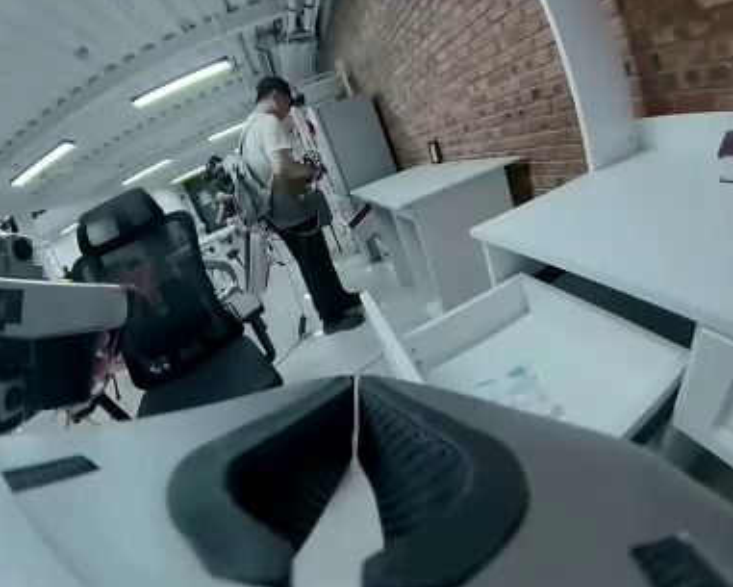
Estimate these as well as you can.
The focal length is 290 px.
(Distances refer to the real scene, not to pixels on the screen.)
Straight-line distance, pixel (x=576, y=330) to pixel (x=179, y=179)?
about 4.59 m
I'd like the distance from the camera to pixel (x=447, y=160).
about 1.68 m
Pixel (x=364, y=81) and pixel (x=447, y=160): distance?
about 1.34 m
